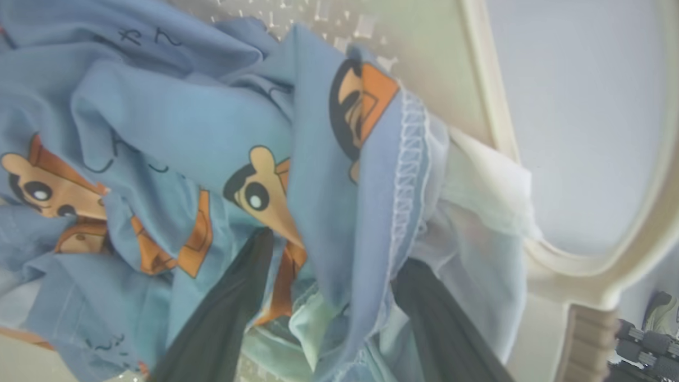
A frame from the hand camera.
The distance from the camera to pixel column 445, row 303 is seven centimetres.
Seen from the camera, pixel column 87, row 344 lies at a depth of twelve centimetres.
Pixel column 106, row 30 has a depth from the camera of ten centimetres.
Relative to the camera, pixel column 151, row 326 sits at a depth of eleven centimetres.
